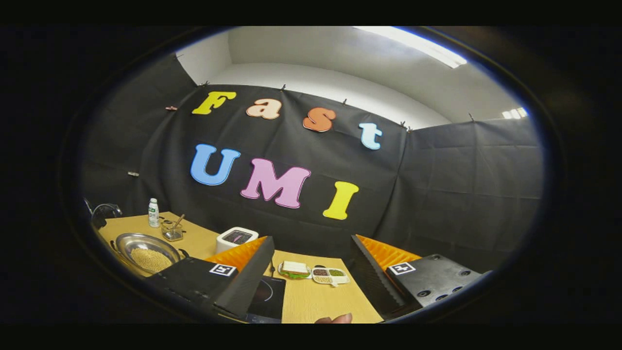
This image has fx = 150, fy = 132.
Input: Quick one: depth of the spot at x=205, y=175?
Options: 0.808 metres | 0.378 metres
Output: 0.808 metres
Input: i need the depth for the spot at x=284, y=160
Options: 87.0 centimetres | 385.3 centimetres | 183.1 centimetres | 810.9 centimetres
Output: 87.0 centimetres
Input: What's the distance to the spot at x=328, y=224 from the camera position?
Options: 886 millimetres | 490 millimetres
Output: 886 millimetres
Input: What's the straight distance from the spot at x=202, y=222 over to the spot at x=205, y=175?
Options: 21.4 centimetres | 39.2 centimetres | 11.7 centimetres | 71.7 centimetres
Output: 39.2 centimetres
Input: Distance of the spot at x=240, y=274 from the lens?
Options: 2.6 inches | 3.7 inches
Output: 2.6 inches
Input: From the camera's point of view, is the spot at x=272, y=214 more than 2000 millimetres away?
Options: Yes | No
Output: No
